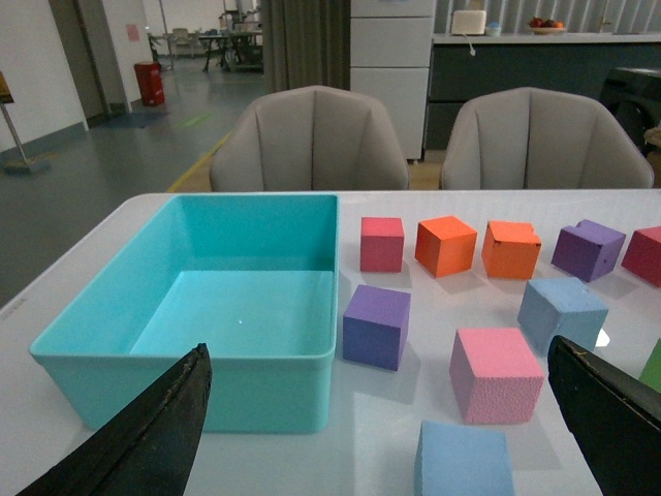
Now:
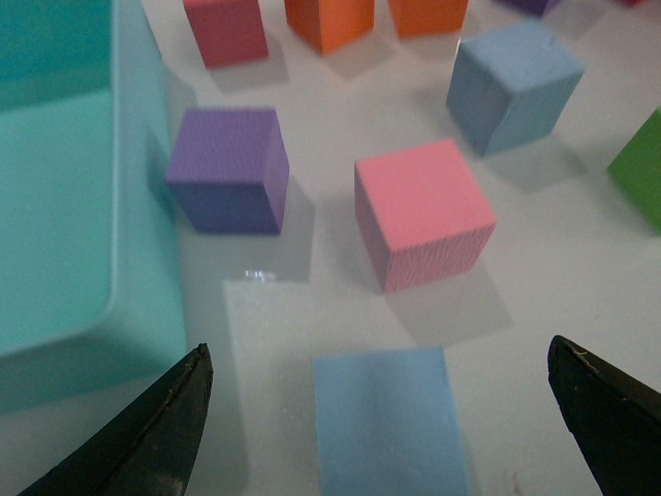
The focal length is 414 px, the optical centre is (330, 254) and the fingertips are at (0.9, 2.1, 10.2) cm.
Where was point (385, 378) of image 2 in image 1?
[468, 442]
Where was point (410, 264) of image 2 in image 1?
[486, 394]
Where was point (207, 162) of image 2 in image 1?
[369, 311]
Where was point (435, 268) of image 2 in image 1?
[503, 406]
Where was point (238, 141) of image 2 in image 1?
[388, 305]
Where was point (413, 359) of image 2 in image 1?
[486, 437]
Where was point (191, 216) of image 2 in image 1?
[345, 345]
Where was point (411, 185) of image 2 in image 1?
[491, 347]
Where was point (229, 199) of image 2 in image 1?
[375, 336]
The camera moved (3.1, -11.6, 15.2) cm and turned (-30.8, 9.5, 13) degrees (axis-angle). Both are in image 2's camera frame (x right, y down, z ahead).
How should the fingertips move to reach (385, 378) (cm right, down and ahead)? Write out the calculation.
In image 1: (468, 442)
Lens distortion: small
Without the rotation = (468, 442) rotated by (30.8, -9.5, -13) degrees = (398, 182)
Parallax in y = 182 - 378 = -196 px
Pixels from centre = 182 - 254 = -72 px
Depth = (focal length * move down - pixels from centre * move ahead) / parallax = (414 * (-11.6) - (-72) * 15.2) / (-196) = (-4802.4 - (-1094.4)) / (-196) = -3708 / (-196) = 18.9 cm
Right of the camera = (x - centre x) * depth / focal length = (385 - 330) * 18.9 / 414 = 2.5 cm
Down from the camera = (y - centre y) * depth / focal length = (378 - 254) * 18.9 / 414 = 5.7 cm
Offset = (right, down, depth) - fingertips = (2.5, 5.7, 18.9) - (0.9, 2.1, 10.2) = (1.6, 3.6, 8.7) cm
Between the fingers? no
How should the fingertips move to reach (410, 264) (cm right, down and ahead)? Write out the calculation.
In image 1: (486, 394)
Lens distortion: small
Without the rotation = (486, 394) rotated by (30.8, -9.5, -13) degrees = (410, 136)
Parallax in y = 136 - 264 = -128 px
Pixels from centre = 136 - 254 = -118 px
Depth = (focal length * move down - pixels from centre * move ahead) / parallax = (414 * (-11.6) - (-118) * 15.2) / (-128) = (-4802.4 - (-1793.6)) / (-128) = -3008.8 / (-128) = 23.5 cm
Right of the camera = (x - centre x) * depth / focal length = (410 - 330) * 23.5 / 414 = 4.5 cm
Down from the camera = (y - centre y) * depth / focal length = (264 - 254) * 23.5 / 414 = 0.6 cm
Offset = (right, down, depth) - fingertips = (4.5, 0.6, 23.5) - (0.9, 2.1, 10.2) = (3.6, -1.5, 13.3) cm
Between the fingers? no
